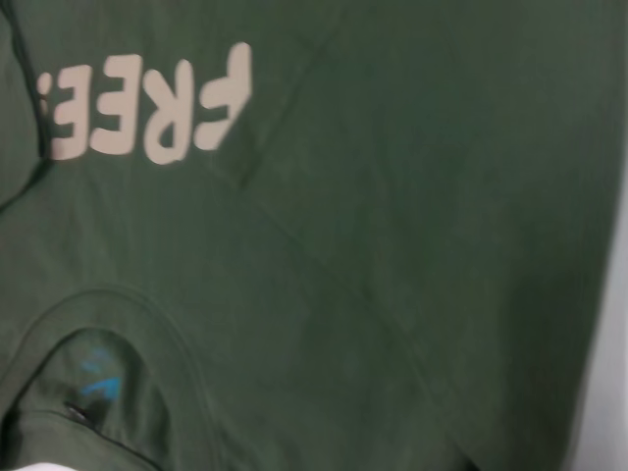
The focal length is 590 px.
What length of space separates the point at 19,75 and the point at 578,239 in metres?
0.34

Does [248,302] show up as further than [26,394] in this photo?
No

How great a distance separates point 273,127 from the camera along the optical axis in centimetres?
25.9

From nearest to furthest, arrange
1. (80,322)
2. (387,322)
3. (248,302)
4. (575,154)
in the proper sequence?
(575,154)
(387,322)
(248,302)
(80,322)

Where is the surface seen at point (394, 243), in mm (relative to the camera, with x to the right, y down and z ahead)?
(28, 2, 221)

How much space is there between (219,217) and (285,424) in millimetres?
96

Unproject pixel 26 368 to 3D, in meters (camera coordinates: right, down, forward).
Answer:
(-0.165, 0.073, 0.336)

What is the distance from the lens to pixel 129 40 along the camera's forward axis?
1.051 feet

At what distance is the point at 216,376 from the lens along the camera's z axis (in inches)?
10.34

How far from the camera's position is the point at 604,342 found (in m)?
0.18

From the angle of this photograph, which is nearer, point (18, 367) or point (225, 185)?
point (225, 185)

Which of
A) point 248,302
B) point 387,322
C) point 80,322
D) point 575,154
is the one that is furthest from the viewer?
point 80,322

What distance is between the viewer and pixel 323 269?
23.8 centimetres

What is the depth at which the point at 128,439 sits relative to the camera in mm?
285

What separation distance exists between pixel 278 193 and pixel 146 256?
0.09 metres

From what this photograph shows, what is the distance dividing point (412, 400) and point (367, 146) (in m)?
0.10

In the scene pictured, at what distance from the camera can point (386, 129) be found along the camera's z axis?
0.23 m

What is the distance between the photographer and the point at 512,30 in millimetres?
204

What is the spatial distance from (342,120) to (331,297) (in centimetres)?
7.1

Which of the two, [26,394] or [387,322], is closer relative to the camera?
[387,322]

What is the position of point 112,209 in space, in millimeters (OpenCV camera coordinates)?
(-109, -15, 315)

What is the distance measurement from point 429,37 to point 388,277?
0.296ft

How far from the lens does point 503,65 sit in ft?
0.67
